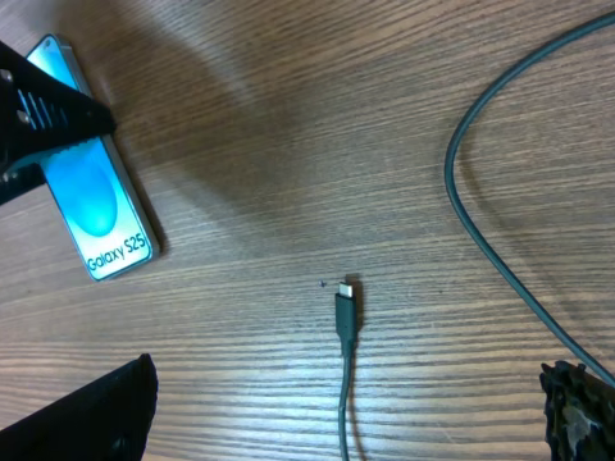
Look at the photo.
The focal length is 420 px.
The lateral correction needed for the phone is to the left.
From where the picture was taken, the phone is about 25.8 centimeters away.
